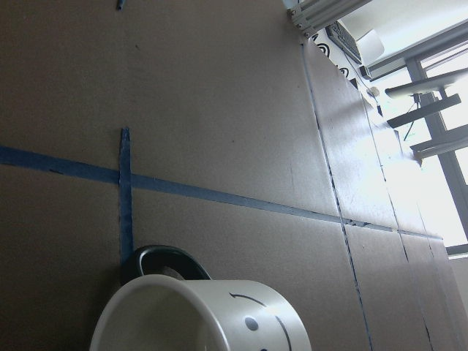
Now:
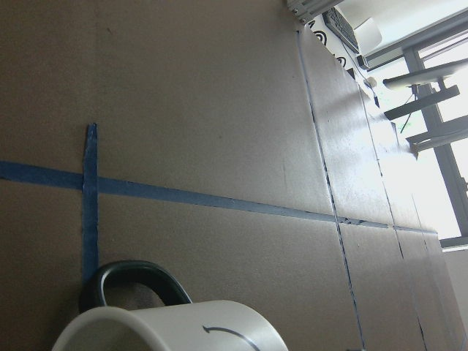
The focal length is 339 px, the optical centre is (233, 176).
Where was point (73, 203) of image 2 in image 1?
[112, 195]
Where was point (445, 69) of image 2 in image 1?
[446, 78]
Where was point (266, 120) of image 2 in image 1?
[274, 126]
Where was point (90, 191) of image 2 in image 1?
[125, 186]
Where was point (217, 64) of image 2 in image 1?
[229, 75]
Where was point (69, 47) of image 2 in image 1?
[105, 61]
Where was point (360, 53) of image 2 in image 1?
[362, 64]
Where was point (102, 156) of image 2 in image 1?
[133, 155]
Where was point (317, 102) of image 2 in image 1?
[321, 110]
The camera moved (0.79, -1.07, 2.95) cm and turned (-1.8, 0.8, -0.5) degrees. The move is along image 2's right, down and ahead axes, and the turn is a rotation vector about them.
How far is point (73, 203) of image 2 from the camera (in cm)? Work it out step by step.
Match in image 1: (112, 195)
Lens distortion: small
Corrected for the turn = (112, 195) rotated by (1.8, -0.8, 0.5) degrees = (107, 183)
Shift in x = 107 − 73 = 34 px
Pixels from centre = 107 − 233 = -126 px
Depth = (focal length × move right − pixels from centre × move ahead) / shift = (339 × 0.79 − (-126) × 2.95) / 34 = (267.81 − (-371.7)) / 34 = 639.51 / 34 = 18.8 cm
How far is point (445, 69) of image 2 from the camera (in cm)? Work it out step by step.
Match in image 1: (446, 78)
Lens distortion: small
Corrected for the turn = (446, 78) rotated by (1.8, -0.8, 0.5) degrees = (442, 69)
Shift in x = 442 − 445 = -3 px, too small to triangulate
Estimated depth ≈ 108.0 cm
